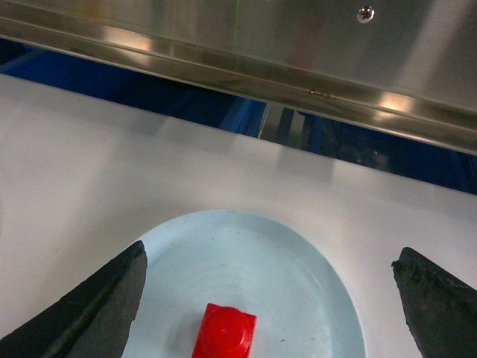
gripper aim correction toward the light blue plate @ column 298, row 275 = 1.2 inches to the right, 4.1 inches down
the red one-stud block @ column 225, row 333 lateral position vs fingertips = 0.7 inches to the left
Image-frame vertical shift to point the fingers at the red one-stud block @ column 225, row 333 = Down
